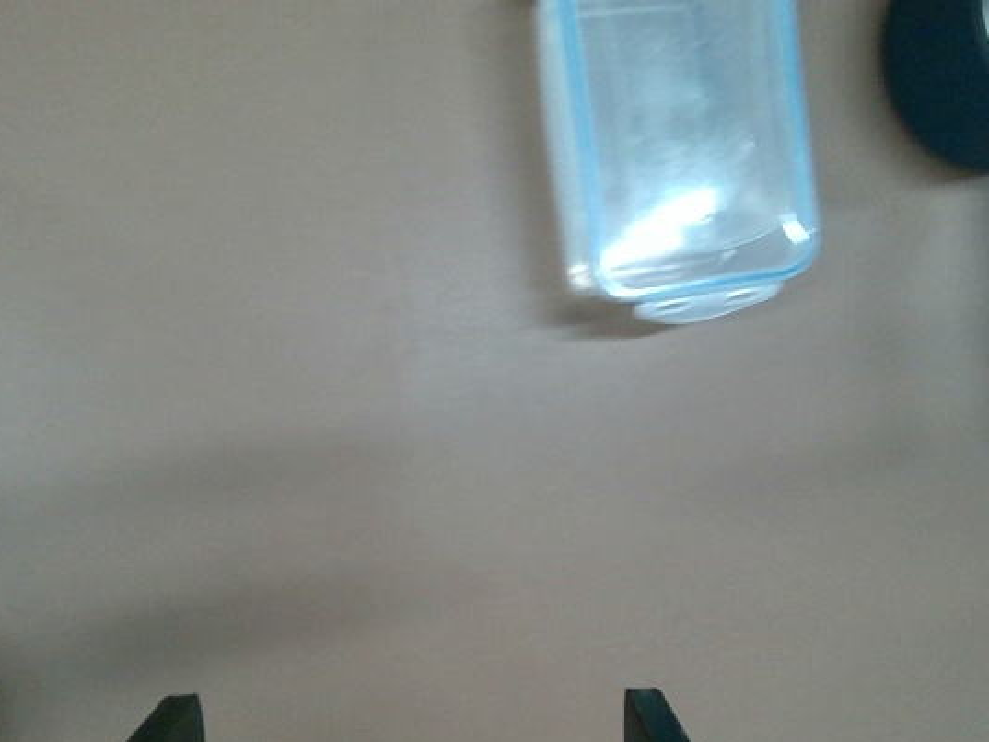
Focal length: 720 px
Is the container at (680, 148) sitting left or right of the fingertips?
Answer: Right.
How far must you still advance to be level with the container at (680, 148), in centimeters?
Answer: Around 27.8 cm.
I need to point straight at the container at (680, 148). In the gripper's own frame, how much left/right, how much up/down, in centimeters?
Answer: 14.1 cm right, then 20.4 cm up.
